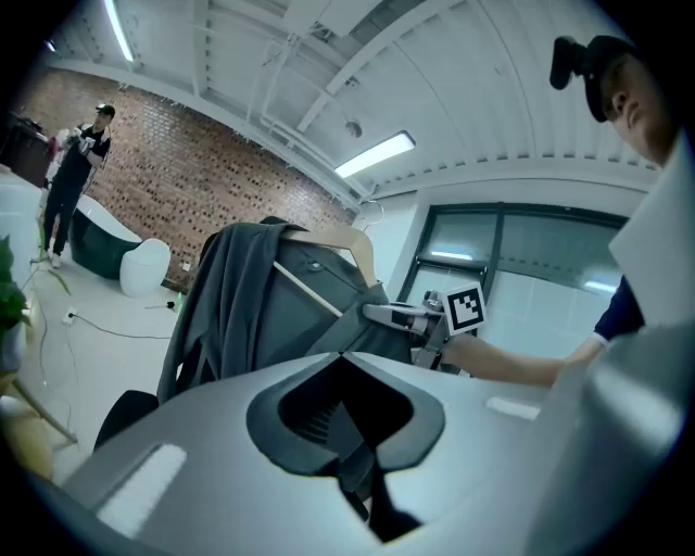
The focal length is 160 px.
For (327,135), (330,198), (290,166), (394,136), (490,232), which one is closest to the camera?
(394,136)

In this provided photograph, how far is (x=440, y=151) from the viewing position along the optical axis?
1.483 meters

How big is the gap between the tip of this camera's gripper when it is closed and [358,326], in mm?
147

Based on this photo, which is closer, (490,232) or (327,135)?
(490,232)

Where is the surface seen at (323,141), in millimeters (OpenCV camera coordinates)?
(-299, -1975, 2024)

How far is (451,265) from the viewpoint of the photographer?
1643mm

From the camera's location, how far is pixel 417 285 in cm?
193.1

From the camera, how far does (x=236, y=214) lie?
199.9cm

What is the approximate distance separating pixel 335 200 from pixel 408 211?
4.407 ft

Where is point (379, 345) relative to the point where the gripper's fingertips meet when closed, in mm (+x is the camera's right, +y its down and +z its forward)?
(52, 64, 145)

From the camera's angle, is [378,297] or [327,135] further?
[327,135]

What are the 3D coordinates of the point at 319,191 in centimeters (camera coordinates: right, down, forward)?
(-40.0, -141.9, 259.7)

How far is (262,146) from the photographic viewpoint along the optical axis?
1.939 meters

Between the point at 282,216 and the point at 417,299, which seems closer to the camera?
the point at 417,299

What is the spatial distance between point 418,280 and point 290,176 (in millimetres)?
2430

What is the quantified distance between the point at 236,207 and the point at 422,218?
2.612 metres

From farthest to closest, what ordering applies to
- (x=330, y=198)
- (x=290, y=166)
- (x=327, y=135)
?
(x=330, y=198), (x=290, y=166), (x=327, y=135)

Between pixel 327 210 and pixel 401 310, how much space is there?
2.785m

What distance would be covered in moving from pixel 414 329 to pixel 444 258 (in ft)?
6.052

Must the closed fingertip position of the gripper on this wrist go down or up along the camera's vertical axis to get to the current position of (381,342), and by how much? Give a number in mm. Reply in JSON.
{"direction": "down", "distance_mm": 59}

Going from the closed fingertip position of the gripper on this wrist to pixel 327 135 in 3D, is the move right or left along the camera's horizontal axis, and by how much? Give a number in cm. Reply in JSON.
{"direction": "left", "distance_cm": 23.0}

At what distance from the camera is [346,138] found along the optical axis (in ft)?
6.065

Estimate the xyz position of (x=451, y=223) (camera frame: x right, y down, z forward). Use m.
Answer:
(1.446, -0.696, 1.915)

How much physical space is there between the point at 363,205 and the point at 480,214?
77.11 inches

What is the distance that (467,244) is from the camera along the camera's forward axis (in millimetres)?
1663

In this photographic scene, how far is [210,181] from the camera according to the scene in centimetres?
169.7

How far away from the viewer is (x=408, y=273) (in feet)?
6.693
